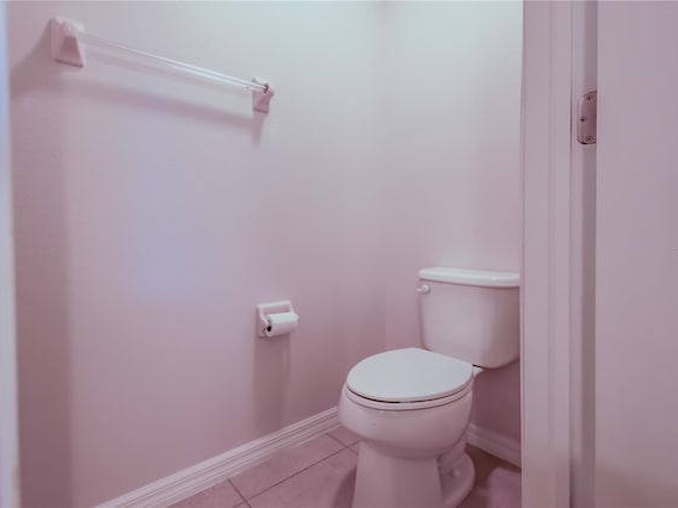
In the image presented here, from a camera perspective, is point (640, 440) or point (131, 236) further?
point (131, 236)

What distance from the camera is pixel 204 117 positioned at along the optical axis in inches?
46.2

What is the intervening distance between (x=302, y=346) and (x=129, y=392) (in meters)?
0.64

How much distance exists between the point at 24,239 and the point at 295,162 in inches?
35.6

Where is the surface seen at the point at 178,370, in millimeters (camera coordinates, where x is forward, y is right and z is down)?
(1139, -542, 393)

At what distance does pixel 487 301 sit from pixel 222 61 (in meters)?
1.28

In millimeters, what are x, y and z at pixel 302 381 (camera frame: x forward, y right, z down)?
(1464, -158, 551)

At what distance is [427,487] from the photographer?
1.01 meters

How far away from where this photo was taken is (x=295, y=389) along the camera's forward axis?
4.72 ft

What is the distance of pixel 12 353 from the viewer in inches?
10.7

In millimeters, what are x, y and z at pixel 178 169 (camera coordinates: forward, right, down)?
(1119, -533, -279)

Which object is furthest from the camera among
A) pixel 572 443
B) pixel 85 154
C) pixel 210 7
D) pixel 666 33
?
pixel 210 7

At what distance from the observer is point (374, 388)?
0.96 metres

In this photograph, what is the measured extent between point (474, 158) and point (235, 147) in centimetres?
95

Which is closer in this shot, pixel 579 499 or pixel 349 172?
pixel 579 499

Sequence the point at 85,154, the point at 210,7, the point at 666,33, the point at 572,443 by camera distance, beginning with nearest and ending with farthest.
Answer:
the point at 666,33, the point at 572,443, the point at 85,154, the point at 210,7

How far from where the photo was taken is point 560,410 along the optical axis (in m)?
0.59

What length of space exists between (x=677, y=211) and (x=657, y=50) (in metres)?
0.22

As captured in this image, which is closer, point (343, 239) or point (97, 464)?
point (97, 464)

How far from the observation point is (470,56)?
1398 millimetres

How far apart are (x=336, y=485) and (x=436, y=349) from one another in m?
0.61

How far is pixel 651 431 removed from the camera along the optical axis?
1.59 feet

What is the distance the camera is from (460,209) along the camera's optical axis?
1.45m
